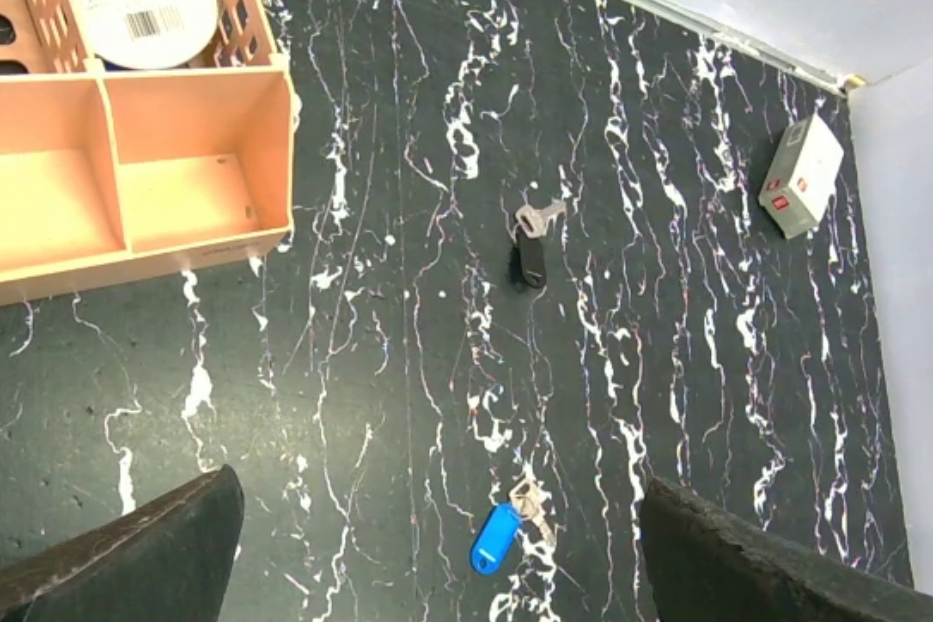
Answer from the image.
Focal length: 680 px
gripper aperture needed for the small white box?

~6.5 cm.

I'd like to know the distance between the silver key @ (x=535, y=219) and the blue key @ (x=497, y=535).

~23.0 cm.

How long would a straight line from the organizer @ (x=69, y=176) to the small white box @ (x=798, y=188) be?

~60.4 cm.

